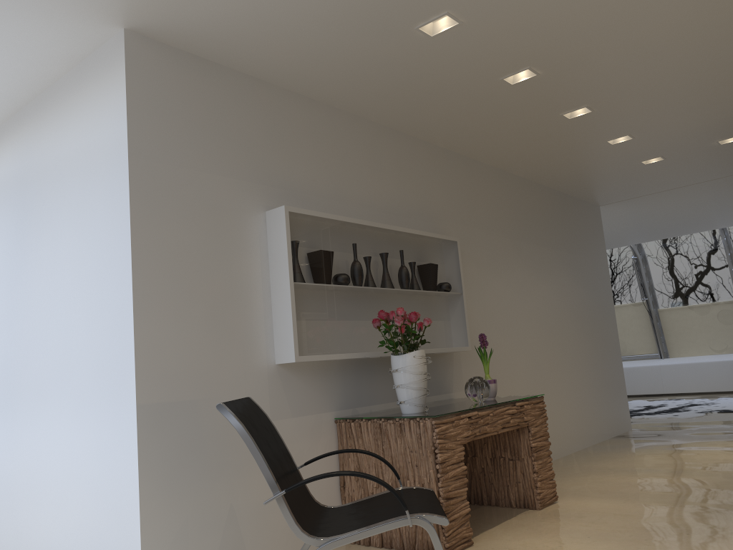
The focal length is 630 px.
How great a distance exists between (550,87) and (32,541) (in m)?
4.41

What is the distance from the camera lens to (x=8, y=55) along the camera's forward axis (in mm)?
3474

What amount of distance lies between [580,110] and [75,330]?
3949 mm

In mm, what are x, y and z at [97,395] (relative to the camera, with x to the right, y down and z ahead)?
(-1385, 621, 3270)

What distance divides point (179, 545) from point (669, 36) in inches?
158

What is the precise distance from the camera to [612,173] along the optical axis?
6885 mm

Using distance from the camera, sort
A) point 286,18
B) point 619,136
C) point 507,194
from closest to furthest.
point 286,18
point 619,136
point 507,194

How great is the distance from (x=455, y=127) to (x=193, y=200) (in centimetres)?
247

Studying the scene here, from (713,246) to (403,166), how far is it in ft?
31.1

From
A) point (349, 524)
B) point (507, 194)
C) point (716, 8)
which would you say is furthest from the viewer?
point (507, 194)

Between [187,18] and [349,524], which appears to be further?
[187,18]

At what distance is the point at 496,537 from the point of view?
3735 mm

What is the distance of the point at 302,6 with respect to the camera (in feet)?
10.7

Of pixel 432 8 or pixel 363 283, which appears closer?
pixel 432 8

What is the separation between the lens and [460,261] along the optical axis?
204 inches

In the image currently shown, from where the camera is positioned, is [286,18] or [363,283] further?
[363,283]

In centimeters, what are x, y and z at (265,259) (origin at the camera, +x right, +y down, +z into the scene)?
(-61, -9, 379)

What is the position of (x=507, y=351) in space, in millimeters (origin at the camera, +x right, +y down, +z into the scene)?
(1308, 712, 5873)

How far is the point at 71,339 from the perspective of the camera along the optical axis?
3491mm

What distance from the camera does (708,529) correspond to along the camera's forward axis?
3.53 metres

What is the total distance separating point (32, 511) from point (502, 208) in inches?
182

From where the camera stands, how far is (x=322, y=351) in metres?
3.80

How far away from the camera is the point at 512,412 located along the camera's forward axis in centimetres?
419
